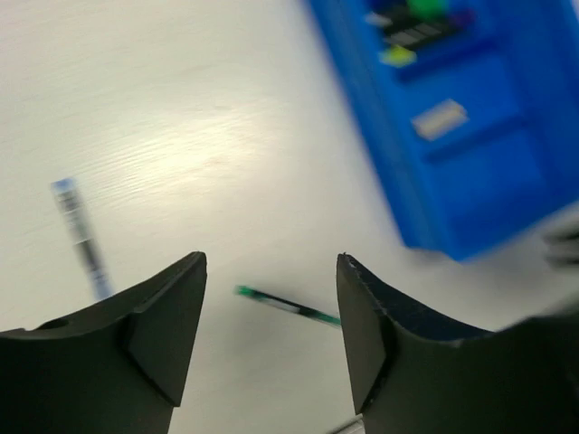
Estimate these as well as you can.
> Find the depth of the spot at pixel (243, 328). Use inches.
~13.5 in
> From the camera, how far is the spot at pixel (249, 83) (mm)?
~342 mm
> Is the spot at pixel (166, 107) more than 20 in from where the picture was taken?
no
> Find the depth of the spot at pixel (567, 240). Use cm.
~22.1 cm
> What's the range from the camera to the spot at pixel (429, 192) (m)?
~0.281 m
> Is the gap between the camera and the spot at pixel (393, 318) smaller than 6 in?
yes
